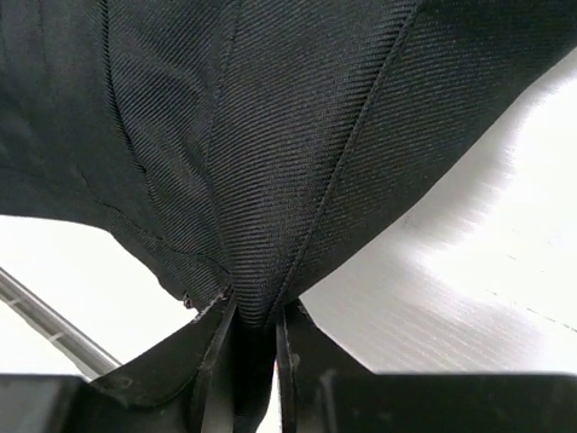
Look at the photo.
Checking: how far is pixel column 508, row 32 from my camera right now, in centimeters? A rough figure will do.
Roughly 11 cm.
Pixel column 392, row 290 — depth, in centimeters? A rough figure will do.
Roughly 17 cm.
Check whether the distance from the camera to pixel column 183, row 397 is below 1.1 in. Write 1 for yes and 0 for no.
0
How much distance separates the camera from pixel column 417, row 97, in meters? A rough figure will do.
Roughly 0.11 m.
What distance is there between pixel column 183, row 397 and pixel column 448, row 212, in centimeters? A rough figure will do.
Roughly 11 cm.
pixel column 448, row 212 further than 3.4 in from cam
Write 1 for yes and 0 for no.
1
